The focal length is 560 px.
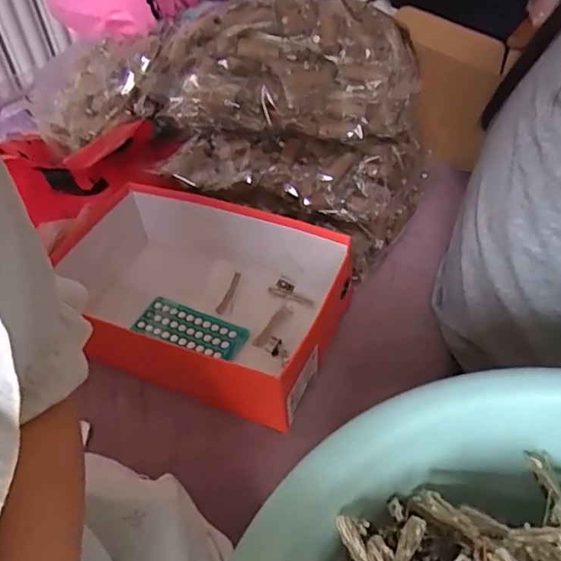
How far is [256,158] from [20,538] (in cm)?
50.9

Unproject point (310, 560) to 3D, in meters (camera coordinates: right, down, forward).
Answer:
(0.016, 0.148, 0.301)

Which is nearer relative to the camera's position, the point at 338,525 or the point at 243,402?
the point at 338,525

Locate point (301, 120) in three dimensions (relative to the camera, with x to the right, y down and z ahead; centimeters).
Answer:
(2.5, -19.0, 65.3)

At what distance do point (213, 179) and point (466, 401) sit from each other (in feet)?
1.494

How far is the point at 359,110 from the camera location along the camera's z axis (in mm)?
642

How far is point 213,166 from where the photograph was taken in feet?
2.304

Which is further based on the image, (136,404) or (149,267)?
(149,267)

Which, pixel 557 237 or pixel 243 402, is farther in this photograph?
pixel 243 402

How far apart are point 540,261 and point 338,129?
27.4 cm

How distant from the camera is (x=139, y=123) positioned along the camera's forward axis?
74.3 centimetres

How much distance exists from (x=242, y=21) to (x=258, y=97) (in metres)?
0.114

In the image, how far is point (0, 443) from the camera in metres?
0.219

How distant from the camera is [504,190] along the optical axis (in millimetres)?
503

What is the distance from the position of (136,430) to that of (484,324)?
370 millimetres

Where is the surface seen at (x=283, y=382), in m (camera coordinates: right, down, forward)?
(0.003, 0.090, 0.497)

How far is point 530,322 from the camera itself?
528 millimetres

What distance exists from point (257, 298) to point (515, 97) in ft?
1.162

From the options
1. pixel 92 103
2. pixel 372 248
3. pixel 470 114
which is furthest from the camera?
pixel 470 114

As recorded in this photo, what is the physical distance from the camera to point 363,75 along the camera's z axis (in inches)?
25.83

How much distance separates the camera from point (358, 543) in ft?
1.013

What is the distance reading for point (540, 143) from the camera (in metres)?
0.451

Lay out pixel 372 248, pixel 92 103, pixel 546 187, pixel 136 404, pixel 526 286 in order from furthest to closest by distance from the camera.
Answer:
pixel 92 103 → pixel 372 248 → pixel 136 404 → pixel 526 286 → pixel 546 187
